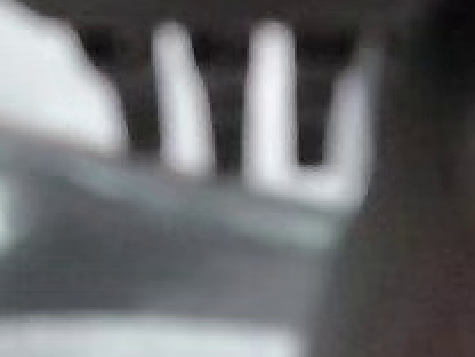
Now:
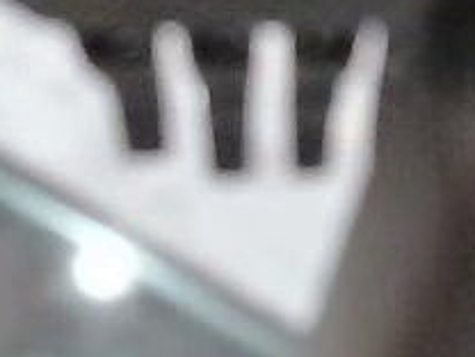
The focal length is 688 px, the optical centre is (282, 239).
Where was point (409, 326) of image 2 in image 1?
on the gripper
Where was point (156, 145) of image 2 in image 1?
on the gripper
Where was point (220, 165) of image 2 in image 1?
on the gripper
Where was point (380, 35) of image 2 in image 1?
on the gripper
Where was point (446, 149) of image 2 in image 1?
on the gripper
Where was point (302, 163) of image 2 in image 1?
on the gripper
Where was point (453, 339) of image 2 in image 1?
on the gripper
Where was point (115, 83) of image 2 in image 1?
on the gripper
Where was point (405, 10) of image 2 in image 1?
on the gripper
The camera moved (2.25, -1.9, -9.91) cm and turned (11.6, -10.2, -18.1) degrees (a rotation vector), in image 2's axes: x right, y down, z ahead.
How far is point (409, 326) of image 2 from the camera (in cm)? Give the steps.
Match in image 1: it moves with the camera, so can't triangulate
Depth by eye ≈ 5.8 cm
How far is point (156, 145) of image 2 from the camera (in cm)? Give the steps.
Match in image 1: it moves with the camera, so can't triangulate
Depth by eye ≈ 12.7 cm
